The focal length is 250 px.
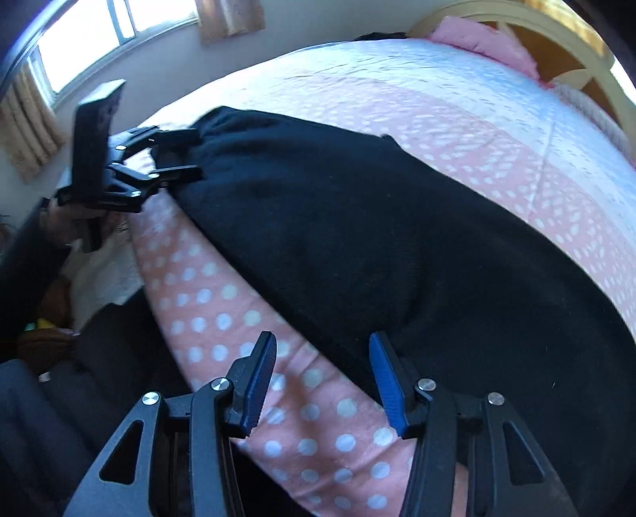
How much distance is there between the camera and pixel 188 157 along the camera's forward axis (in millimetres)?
236

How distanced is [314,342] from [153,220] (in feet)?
0.645

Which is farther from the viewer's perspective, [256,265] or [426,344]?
[256,265]

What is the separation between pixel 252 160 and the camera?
0.653 feet

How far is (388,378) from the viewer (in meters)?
0.082

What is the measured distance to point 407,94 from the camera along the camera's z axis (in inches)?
11.12

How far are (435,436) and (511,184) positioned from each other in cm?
24.1

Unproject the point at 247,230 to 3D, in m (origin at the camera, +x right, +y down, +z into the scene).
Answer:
(-0.048, -0.030, 0.162)

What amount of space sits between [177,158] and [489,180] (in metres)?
0.342

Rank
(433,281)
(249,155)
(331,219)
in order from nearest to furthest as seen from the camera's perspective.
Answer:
(433,281)
(331,219)
(249,155)

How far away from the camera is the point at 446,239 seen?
0.446 ft

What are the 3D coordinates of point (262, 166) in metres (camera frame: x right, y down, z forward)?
(-0.047, -0.091, 0.191)

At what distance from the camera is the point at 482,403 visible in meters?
0.061

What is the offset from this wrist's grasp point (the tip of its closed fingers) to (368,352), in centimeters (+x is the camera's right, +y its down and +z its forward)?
(2.4, 0.3, -1.1)

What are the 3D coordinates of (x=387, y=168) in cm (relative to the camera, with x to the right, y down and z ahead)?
(5.3, -8.1, 17.1)

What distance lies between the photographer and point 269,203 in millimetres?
170

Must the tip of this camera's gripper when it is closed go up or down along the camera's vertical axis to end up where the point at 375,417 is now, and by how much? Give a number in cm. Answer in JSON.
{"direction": "down", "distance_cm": 3.5}

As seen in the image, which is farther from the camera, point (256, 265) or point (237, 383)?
point (256, 265)

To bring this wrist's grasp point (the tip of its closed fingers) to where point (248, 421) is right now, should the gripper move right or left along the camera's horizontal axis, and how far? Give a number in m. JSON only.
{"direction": "left", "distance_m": 0.022}

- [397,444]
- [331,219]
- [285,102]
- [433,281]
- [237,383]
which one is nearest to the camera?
[237,383]

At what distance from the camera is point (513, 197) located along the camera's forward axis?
16.6cm

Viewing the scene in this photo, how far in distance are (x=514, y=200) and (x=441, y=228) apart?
11.1 cm

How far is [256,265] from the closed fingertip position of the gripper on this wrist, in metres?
0.060

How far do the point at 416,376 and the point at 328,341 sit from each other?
2.17 inches

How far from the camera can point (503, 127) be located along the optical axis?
234mm

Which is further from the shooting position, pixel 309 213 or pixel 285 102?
pixel 285 102

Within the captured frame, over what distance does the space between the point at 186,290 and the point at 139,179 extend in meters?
0.123
